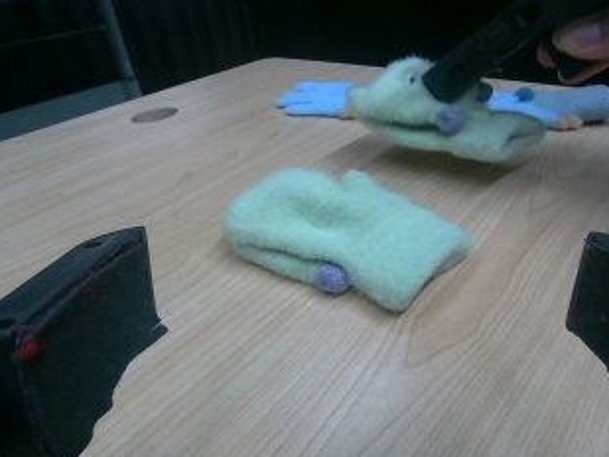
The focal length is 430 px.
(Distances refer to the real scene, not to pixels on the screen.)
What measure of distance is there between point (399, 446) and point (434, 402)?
0.067 feet

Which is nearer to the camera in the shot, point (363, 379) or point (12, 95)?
point (363, 379)

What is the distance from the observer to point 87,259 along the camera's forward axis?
0.077m

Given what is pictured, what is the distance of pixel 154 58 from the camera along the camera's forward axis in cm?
148.6

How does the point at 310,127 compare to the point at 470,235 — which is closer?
the point at 470,235

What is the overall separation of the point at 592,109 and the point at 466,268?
214 mm

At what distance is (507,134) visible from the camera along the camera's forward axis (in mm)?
247

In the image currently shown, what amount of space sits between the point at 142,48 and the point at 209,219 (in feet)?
4.707

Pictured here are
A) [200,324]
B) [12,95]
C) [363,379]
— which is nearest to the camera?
[363,379]

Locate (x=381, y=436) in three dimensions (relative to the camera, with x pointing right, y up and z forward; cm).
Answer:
(2.5, -6.7, 13.6)

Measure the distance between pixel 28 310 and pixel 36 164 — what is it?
1.241ft

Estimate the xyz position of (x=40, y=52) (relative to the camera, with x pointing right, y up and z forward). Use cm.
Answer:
(-82.6, 55.2, 136.6)

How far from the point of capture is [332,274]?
0.189 metres

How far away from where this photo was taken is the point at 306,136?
363 mm

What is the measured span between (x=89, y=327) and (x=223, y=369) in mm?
103

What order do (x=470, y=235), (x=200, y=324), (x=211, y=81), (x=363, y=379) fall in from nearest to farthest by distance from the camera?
1. (x=363, y=379)
2. (x=200, y=324)
3. (x=470, y=235)
4. (x=211, y=81)

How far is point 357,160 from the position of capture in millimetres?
312

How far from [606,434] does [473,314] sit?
6.0 cm

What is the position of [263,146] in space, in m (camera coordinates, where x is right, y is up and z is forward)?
(-0.034, 0.068, 0.357)

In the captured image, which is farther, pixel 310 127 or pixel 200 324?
pixel 310 127

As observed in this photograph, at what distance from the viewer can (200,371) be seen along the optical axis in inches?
6.61

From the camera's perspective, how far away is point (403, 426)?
138 mm

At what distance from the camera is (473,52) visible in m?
0.231
